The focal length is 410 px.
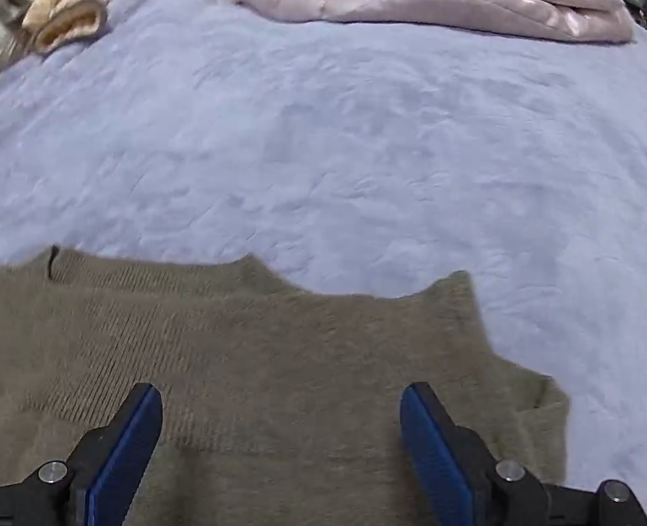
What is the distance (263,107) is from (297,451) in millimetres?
245

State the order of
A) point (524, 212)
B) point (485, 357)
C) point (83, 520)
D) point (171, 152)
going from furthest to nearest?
1. point (171, 152)
2. point (524, 212)
3. point (485, 357)
4. point (83, 520)

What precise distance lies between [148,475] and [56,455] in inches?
1.88

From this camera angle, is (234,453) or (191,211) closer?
(234,453)

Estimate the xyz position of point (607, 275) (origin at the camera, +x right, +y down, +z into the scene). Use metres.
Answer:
(0.162, 0.005, 0.190)

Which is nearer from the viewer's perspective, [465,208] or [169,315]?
[169,315]

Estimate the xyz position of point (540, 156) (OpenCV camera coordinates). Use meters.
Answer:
(0.150, -0.073, 0.245)

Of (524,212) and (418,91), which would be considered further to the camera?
(418,91)

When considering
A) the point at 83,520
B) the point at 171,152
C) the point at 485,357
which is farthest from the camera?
the point at 171,152

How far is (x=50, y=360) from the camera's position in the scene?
17.0cm

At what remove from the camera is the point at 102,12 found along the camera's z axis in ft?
1.558

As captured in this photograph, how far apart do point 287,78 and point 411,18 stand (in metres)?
0.208

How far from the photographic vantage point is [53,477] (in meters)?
0.061

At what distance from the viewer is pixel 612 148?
0.838 feet

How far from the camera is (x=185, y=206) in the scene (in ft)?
0.770

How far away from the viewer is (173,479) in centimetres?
13.2

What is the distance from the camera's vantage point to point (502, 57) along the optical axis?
0.344 meters

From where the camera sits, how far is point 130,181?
25.4 cm

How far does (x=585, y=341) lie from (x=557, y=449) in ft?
0.219

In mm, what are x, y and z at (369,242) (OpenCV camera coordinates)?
(24, -11, 209)

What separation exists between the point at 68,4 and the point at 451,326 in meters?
0.662

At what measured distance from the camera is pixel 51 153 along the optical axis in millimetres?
292

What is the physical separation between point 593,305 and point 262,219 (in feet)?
0.616
